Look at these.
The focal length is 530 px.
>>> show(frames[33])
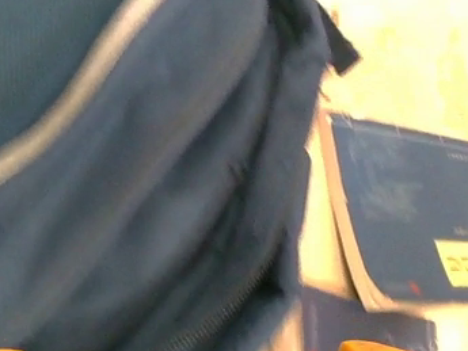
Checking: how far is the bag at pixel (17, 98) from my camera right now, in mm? About 172 millimeters
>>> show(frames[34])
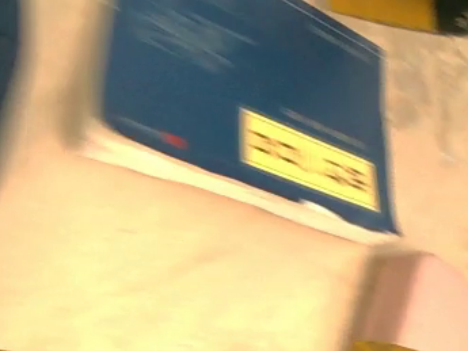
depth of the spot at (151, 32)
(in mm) About 239 millimeters
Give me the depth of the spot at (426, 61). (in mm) About 400 millimeters
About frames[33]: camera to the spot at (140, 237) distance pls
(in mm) About 193 millimeters
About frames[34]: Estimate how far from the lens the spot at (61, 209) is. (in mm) About 206 millimeters
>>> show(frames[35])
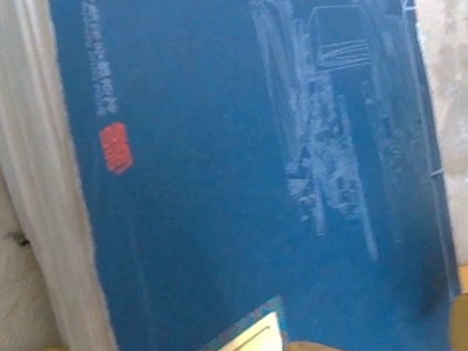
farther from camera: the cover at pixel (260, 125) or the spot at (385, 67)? The spot at (385, 67)
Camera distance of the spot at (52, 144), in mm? About 78 millimeters
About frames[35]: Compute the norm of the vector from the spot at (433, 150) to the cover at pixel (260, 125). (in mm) About 81 millimeters
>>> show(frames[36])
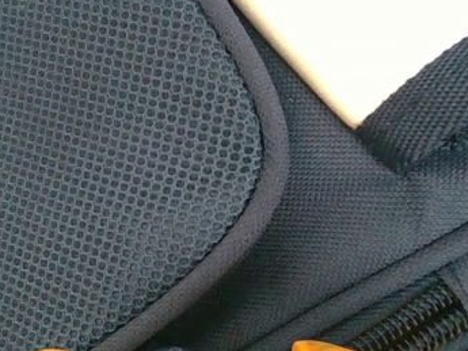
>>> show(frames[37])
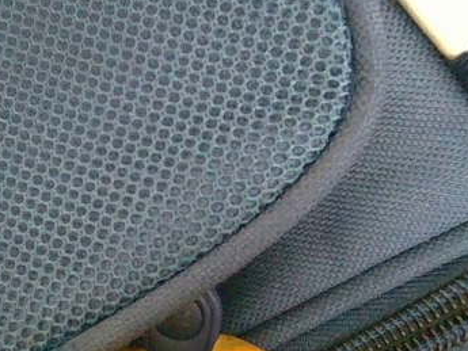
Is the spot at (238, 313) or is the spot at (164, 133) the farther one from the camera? The spot at (238, 313)
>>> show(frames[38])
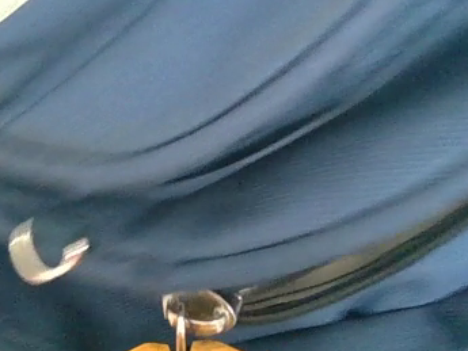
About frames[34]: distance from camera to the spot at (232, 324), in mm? About 247 millimeters
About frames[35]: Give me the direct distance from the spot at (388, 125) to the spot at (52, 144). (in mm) About 102 millimeters
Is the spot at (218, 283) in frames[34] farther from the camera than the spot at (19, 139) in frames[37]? Yes
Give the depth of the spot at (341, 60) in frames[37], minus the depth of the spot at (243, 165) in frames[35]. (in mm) -31 millimeters
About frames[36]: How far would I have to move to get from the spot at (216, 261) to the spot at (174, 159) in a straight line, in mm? About 20 millimeters
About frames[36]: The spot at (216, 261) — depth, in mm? About 90 millimeters
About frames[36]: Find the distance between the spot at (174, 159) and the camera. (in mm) About 95 millimeters
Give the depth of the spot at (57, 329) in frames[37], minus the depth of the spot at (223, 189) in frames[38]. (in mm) -39 millimeters
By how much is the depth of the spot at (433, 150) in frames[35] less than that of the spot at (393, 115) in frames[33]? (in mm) 240 millimeters
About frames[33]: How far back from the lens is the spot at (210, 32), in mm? About 230 millimeters
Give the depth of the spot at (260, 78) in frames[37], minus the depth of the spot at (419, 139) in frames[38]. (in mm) -31 millimeters
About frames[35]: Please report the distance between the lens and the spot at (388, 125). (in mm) About 151 millimeters
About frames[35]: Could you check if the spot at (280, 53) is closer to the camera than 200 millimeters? Yes
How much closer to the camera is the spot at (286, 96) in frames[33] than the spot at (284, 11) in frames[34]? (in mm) 53 millimeters
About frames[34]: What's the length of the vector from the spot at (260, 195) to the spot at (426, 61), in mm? About 213 millimeters
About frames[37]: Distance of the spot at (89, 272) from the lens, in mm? About 73 millimeters
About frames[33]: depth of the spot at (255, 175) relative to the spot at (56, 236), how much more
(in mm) About 58 millimeters
